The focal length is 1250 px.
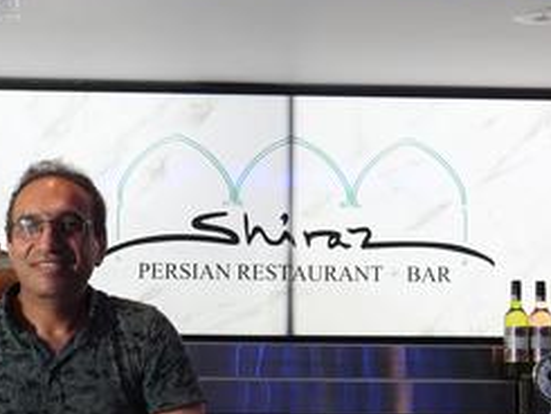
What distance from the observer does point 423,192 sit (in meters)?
4.53

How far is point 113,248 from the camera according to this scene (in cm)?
434

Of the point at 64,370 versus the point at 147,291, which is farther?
the point at 147,291

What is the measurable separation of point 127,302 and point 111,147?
7.38 feet

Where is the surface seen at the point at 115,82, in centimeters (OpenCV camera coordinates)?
(-56, -44, 438)

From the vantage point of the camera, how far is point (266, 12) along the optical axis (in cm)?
346

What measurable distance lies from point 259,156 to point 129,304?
2.33m

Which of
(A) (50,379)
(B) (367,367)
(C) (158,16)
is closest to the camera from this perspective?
(A) (50,379)

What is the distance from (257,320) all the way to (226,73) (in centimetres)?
88

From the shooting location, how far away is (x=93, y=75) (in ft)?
14.0

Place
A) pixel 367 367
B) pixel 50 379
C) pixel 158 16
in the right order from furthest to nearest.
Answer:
pixel 367 367 → pixel 158 16 → pixel 50 379

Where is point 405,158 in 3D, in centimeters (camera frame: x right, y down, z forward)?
(46, -17, 453)

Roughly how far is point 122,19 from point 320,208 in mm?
1246

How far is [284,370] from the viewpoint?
168 inches

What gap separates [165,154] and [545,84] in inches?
53.6

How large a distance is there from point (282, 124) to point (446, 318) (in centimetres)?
90

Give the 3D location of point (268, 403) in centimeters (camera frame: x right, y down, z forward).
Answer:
(-2, 66, 419)

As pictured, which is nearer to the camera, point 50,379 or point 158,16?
point 50,379

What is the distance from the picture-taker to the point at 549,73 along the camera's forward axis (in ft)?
14.2

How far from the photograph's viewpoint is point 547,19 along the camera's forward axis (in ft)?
11.8

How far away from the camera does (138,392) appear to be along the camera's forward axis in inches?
82.1

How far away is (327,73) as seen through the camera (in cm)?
426

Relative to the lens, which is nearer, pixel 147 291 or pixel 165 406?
pixel 165 406
